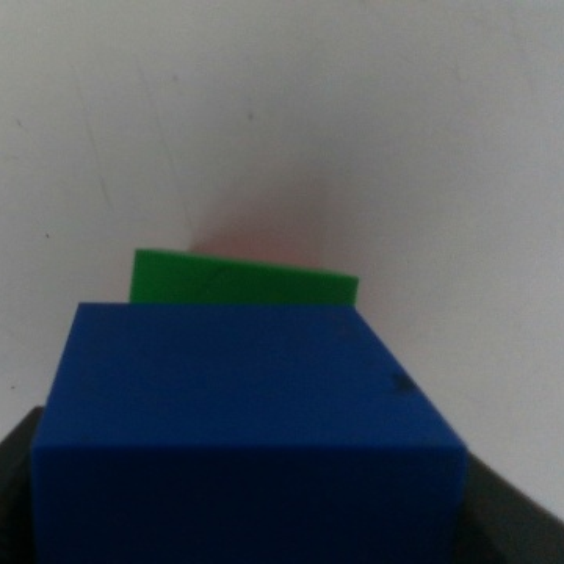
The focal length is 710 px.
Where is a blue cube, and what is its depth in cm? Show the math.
Location: (246, 444)
Endpoints: (38, 433), (453, 433)
Apparent size = 453 − 38 = 415 px
Actual size ≈ 6.0 cm
Depth = focal length × actual size / apparent size = 710 × 6.0 / 415 = 10.3 cm
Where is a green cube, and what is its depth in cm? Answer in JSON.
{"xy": [176, 276], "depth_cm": 18.7}
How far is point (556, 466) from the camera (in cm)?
26.5
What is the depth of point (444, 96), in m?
0.258
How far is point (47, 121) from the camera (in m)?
0.258
